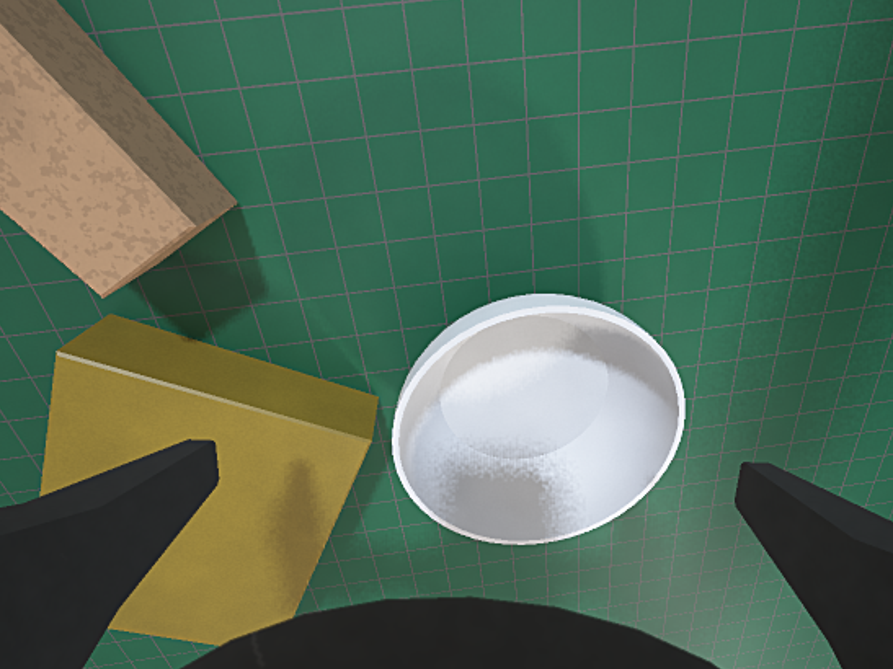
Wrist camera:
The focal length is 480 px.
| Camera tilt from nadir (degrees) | 27 |
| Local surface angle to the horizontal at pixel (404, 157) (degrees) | 0 |
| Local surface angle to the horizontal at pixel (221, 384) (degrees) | 90 |
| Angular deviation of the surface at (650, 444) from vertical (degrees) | 11 |
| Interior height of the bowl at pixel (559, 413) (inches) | 1 |
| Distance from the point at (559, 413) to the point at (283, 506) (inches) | 4 |
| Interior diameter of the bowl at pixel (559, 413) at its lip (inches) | 3 |
